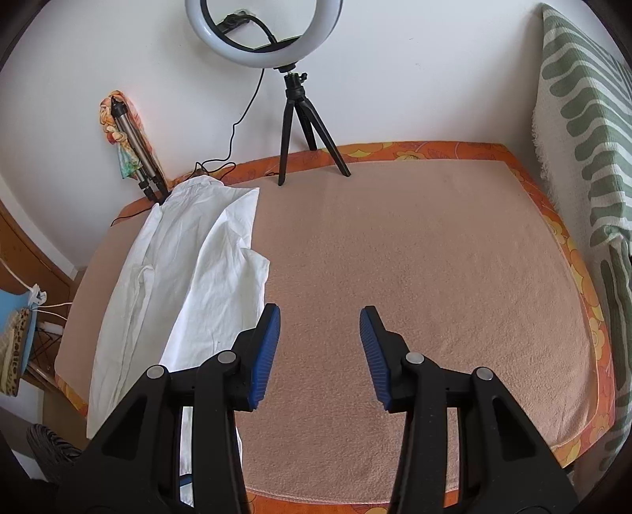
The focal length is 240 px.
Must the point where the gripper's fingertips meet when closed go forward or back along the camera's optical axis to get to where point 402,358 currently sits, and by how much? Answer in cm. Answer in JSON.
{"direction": "back", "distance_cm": 5.5}

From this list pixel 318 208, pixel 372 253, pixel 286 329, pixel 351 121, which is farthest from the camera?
pixel 351 121

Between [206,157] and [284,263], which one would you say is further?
[206,157]

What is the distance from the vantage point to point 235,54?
11.36 inches

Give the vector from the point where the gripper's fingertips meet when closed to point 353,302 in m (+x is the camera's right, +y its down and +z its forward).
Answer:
(0.042, 0.027, 0.157)

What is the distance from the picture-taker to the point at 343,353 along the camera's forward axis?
0.250 metres

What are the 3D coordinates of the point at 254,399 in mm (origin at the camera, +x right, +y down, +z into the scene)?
(-20, 47, 64)

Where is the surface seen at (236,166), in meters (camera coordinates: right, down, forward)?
(-0.202, -0.207, 0.561)

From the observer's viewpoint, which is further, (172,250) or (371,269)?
(172,250)

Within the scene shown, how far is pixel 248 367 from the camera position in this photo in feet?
0.239

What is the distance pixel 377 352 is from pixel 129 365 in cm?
41.1

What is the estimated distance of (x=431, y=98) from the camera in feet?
1.311

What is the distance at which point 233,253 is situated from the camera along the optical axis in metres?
0.334

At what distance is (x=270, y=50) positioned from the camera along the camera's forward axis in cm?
27.8

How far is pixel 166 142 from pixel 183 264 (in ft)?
1.186

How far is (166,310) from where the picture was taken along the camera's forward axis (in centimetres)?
32.6

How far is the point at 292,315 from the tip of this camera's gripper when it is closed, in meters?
0.171

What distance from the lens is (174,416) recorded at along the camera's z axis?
0.174ft

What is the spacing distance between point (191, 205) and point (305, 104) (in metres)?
0.309

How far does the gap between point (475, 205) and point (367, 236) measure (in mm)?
197

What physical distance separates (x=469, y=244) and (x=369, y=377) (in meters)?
0.226

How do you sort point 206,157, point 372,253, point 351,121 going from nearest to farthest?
point 372,253
point 351,121
point 206,157

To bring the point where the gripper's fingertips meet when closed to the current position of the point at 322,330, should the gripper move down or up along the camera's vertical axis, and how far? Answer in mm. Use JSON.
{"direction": "down", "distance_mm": 57}

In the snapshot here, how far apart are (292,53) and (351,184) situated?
0.247 metres

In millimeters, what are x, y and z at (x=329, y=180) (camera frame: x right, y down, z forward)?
(23, -128, 441)

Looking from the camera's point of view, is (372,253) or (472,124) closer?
(372,253)

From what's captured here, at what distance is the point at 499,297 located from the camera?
242 mm
